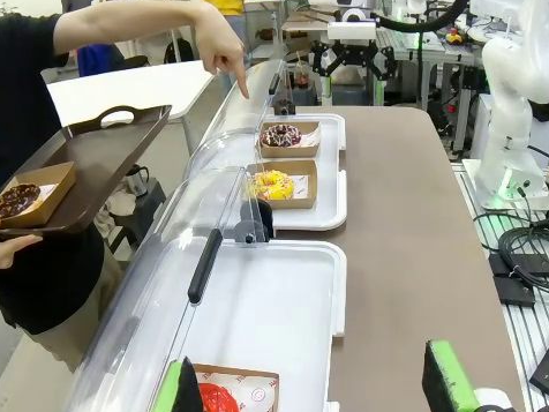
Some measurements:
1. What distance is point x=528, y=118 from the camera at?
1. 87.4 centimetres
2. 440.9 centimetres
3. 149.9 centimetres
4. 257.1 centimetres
1
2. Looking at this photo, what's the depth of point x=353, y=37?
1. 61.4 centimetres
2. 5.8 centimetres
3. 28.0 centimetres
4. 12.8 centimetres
1
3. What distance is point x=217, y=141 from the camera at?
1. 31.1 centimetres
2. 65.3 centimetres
2
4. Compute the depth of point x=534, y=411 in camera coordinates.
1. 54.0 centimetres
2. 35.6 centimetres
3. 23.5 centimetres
1
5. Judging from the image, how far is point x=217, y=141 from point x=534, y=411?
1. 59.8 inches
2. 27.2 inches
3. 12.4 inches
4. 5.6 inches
2
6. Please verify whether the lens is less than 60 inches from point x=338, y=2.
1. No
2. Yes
2
